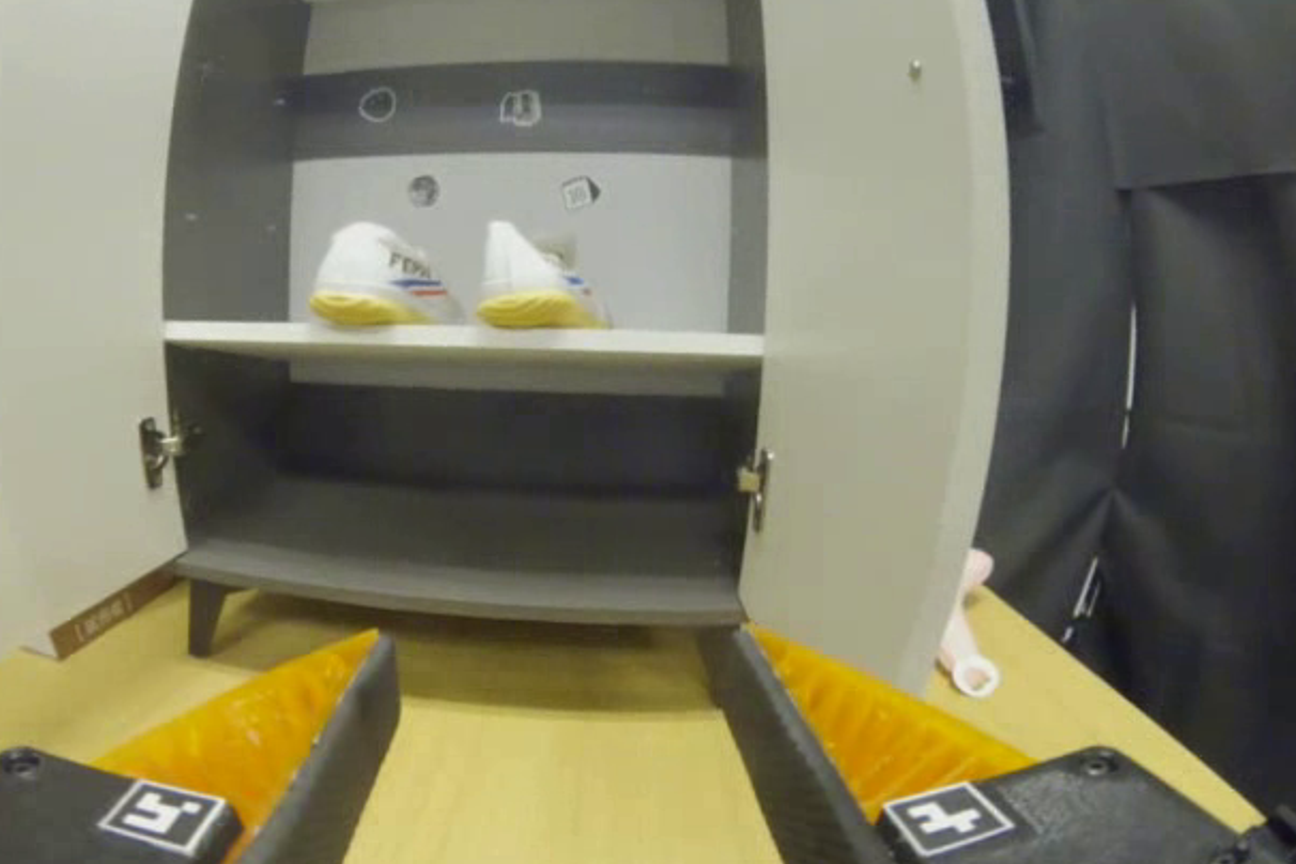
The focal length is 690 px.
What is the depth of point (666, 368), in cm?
63.7
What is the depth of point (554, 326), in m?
0.46
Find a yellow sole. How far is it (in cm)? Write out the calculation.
Position in the image: (525, 313)
Endpoints: (480, 310), (591, 310)
Size in pixels = 591 - 480 = 111 px
Physical size ≈ 7.5 cm
Distance from the camera = focal length * physical size / size in pixels = 690 * 7.5 / 111 = 46.6 cm
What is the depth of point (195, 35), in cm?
48.3
